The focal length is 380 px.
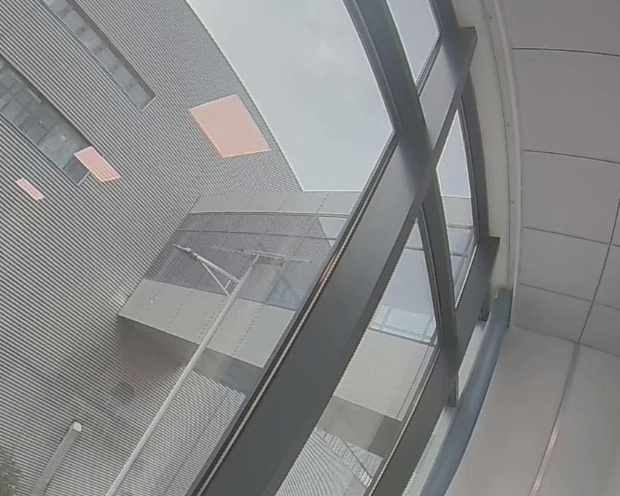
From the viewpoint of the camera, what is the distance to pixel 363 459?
1680mm

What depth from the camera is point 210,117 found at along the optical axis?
79.3cm

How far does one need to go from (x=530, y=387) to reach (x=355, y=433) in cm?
260.2

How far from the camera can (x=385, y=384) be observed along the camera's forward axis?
67.55 inches

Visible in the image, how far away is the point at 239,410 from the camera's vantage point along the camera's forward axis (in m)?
0.89

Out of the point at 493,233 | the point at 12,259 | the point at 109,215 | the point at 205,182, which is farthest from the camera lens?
the point at 493,233

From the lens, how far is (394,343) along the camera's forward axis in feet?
5.69

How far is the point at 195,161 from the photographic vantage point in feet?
2.51

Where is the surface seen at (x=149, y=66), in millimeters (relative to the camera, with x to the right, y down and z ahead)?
(-266, -350, 667)

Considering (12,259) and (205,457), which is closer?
(12,259)

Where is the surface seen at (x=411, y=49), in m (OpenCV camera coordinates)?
(0.451, -0.834, 1.665)

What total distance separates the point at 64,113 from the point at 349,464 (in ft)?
5.36

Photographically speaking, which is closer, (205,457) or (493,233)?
(205,457)

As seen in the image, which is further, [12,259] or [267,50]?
[267,50]

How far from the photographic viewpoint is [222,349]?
2.753 feet

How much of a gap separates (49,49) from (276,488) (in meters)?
0.98

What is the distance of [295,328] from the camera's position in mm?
1040

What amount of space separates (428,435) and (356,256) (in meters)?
1.56

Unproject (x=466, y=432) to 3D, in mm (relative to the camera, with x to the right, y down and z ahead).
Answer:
(1307, 1332, 2815)

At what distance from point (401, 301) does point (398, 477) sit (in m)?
1.08

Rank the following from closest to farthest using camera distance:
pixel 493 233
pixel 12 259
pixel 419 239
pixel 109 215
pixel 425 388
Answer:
1. pixel 12 259
2. pixel 109 215
3. pixel 419 239
4. pixel 425 388
5. pixel 493 233

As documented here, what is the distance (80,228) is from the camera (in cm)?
56.2

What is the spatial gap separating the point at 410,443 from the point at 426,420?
17.6cm
